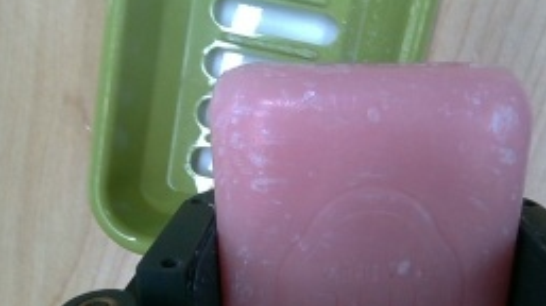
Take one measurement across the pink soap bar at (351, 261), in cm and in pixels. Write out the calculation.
Physical span ~ 4.7 cm
Opposite edges: (222, 261), (510, 261)
Span in the image = 510 - 222 = 288 px
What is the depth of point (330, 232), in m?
0.069
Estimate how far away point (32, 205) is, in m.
0.184
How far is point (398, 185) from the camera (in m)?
0.067
